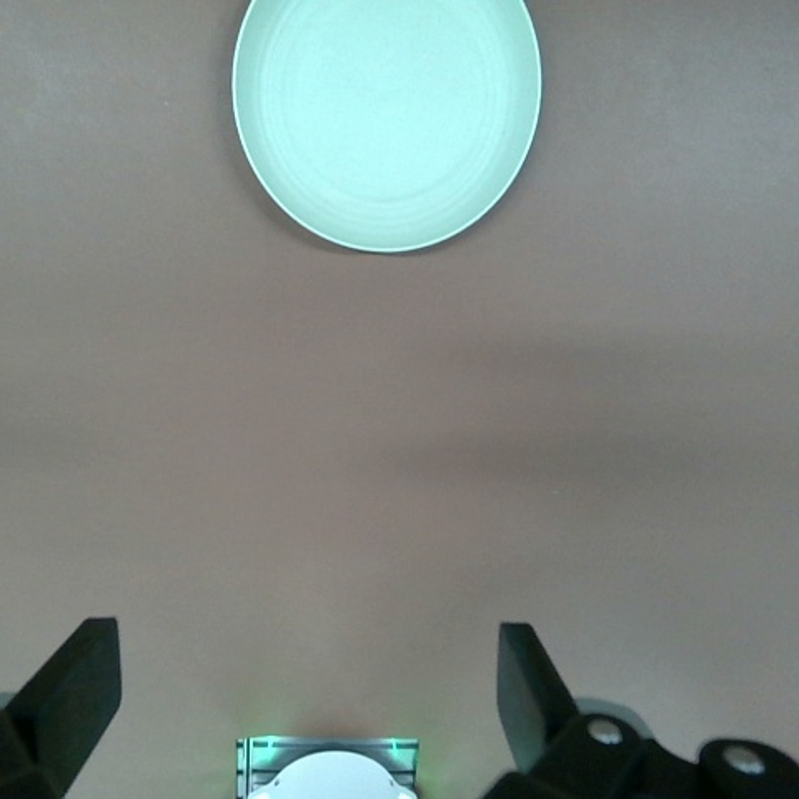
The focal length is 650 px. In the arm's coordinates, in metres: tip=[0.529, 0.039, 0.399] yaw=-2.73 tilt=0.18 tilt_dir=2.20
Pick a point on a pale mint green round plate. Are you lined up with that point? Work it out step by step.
Pale mint green round plate: at (388, 112)
Spot straight below the gripper: (319, 335)
Offset right in the image ≈ 0.059 m
Offset up in the image ≈ 0.174 m
Image right, in the arm's axes = (cos(yaw), sin(yaw)) = (cos(-2.73), sin(-2.73)) = (-0.916, -0.400)
Image up, in the arm's axes = (-sin(yaw), cos(yaw)) = (0.400, -0.916)
Move = offset right · image right + offset up · image up = 0.059 · (-0.916, -0.400) + 0.174 · (0.400, -0.916) = (0.016, -0.183) m
Target = tip + move = (0.529, 0.039) + (0.016, -0.183) = (0.545, -0.144) m
Length of the move = √(0.016² + (-0.183)²) = 0.184 m
Lined up (within 0.02 m)? 0.184 ≥ 0.02, so no
